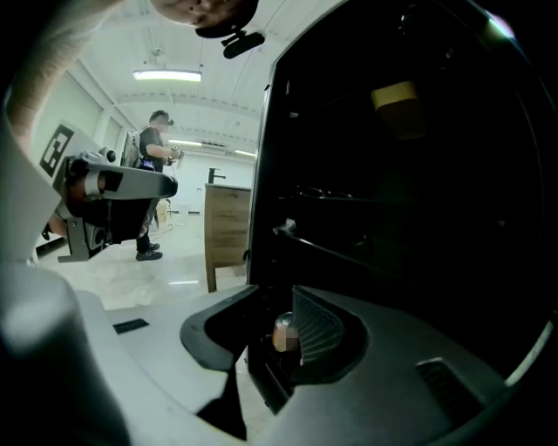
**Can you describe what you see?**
My gripper is beside a dark, open-looking compartment with a few items inside, while a person in dark clothes stands in a bright white room with a wood-grain piece of furniture.

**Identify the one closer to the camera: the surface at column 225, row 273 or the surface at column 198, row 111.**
The surface at column 225, row 273

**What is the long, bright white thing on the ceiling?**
A ceiling light.

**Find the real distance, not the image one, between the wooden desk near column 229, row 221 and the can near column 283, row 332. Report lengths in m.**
About 0.72 m

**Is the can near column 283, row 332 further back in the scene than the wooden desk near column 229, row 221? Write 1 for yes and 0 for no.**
0

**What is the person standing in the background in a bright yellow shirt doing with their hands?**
The shirt is dark, not yellow; they're holding something.

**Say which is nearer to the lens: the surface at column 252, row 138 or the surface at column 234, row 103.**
The surface at column 234, row 103

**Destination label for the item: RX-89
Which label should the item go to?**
RX-89

